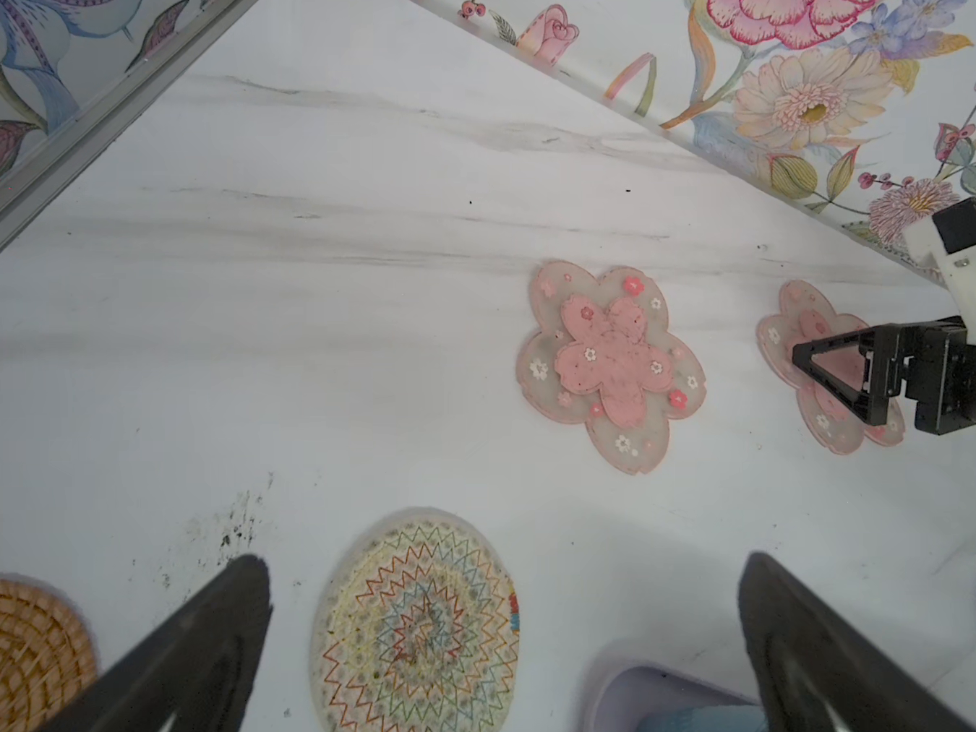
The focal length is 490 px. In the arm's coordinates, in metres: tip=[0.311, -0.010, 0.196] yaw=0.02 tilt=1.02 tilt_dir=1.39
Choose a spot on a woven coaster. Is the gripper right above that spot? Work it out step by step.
Woven coaster: at (418, 629)
Spot straight below the gripper: (383, 602)
Error right in the image: about 0.020 m
Error up in the image: about -0.010 m
Image right, in the arm's axes = (cos(yaw), sin(yaw)) = (cos(0.02), sin(0.02)) = (1.000, 0.020)
Image up, in the arm's axes = (-sin(yaw), cos(yaw)) = (-0.020, 1.000)
Move = error right * image right + error up * image up = 0.020 * (1.000, 0.020) + (-0.010) * (-0.020, 1.000) = (0.020, -0.010) m
New position = tip + move = (0.311, -0.010) + (0.020, -0.010) = (0.331, -0.020) m
Distance to move = sqrt(0.020^2 + (-0.010)^2) = 0.022 m
Lined up (within 0.02 m)? 0.022 >= 0.02, so no
